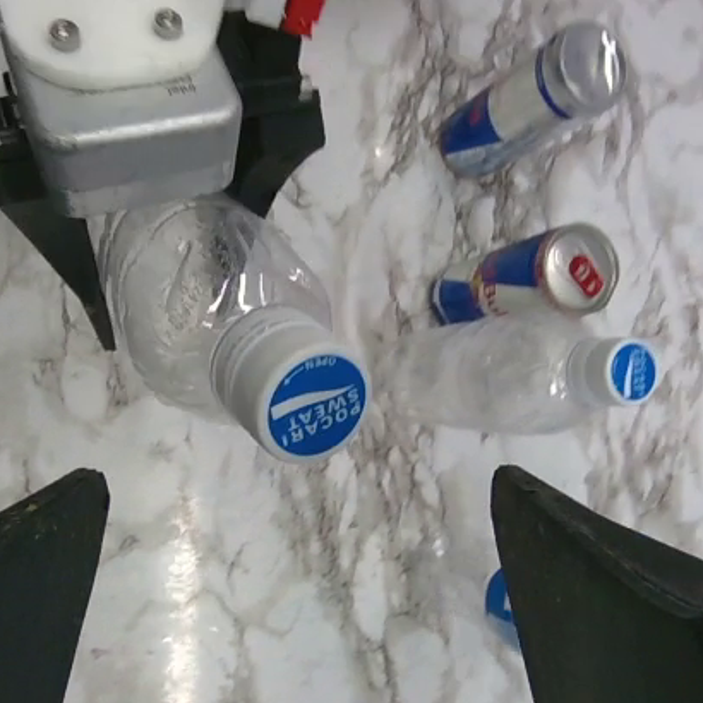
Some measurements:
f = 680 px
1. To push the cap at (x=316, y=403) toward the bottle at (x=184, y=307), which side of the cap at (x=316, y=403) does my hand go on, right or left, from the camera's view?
Right.
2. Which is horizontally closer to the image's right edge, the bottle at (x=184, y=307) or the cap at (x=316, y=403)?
The cap.
